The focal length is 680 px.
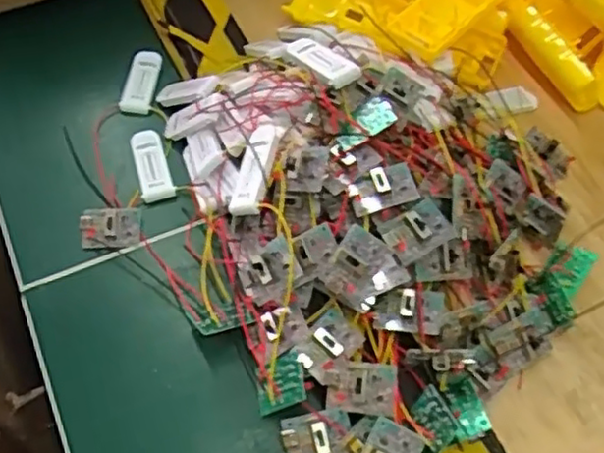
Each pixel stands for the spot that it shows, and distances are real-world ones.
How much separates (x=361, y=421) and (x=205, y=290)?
0.405 ft

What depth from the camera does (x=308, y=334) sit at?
14.79 inches

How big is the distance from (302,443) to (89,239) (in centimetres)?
18.5

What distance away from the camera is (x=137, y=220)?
0.445 m

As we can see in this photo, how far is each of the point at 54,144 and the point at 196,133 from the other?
4.06 inches

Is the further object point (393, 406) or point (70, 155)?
point (70, 155)

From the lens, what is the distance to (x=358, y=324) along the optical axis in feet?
1.249

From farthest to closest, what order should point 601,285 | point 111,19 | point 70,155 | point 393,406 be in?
point 111,19, point 70,155, point 601,285, point 393,406

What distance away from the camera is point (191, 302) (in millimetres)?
417

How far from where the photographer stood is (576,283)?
394 mm

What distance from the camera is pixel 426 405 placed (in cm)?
34.2

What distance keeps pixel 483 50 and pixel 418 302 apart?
220 mm

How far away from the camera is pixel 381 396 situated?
356 mm

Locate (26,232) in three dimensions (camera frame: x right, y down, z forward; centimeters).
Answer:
(-17.6, 0.4, 43.6)

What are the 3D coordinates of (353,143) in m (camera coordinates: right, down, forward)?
(0.029, -0.047, 0.385)

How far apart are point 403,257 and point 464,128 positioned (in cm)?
11.1

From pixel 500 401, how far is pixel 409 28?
0.247 meters

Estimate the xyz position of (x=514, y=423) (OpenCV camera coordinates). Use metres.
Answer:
(0.112, 0.103, 0.361)

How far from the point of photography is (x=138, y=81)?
0.504m

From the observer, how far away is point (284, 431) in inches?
14.49

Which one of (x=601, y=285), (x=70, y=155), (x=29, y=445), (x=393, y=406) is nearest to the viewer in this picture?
(x=393, y=406)

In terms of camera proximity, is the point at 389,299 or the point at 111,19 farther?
the point at 111,19

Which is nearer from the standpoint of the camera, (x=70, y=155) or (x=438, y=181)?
(x=438, y=181)
